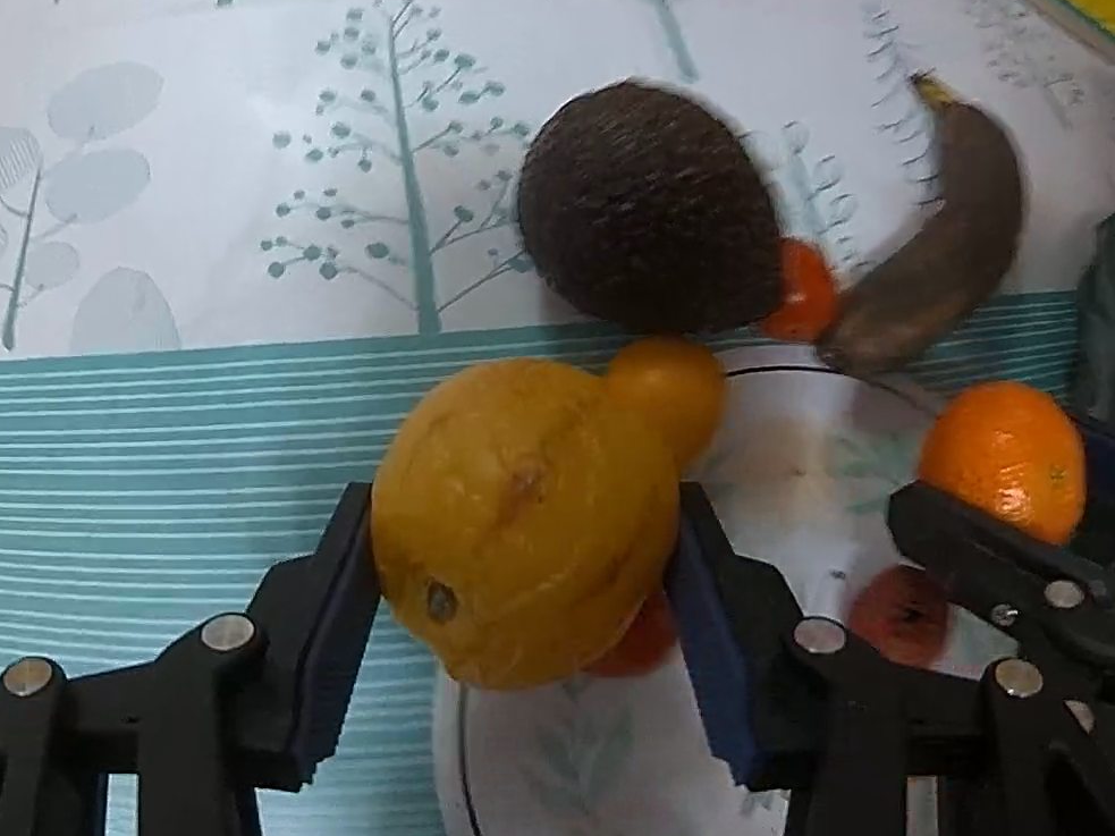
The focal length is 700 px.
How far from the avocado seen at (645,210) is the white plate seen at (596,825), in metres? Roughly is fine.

0.15 metres

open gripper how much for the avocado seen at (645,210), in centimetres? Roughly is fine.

6 centimetres

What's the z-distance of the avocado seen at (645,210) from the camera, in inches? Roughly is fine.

6 inches

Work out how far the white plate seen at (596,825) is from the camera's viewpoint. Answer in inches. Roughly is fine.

6 inches

